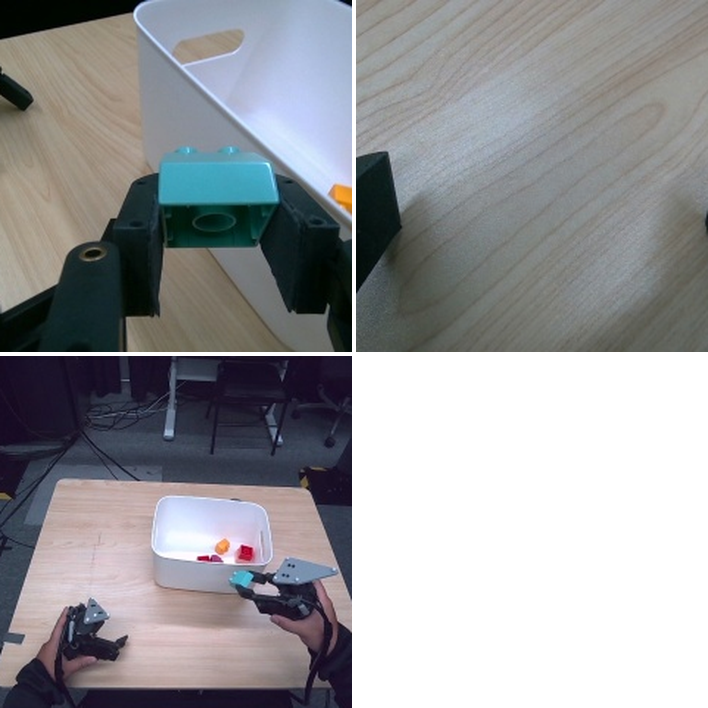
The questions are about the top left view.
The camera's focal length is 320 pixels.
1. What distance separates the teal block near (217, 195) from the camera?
about 0.084 m
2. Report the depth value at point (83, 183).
about 0.307 m
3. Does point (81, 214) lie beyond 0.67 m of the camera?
nope
